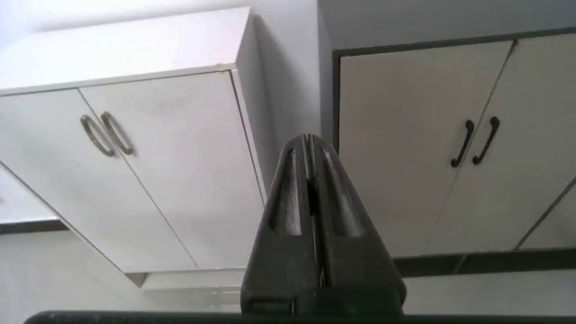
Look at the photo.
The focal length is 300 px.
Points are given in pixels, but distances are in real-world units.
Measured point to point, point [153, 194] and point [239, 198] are 9.4 inches apart.
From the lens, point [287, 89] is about 37.7 inches away.
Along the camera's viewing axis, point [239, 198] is 32.4 inches out.
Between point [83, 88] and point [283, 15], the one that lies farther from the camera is point [283, 15].
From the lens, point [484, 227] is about 39.7 inches away.
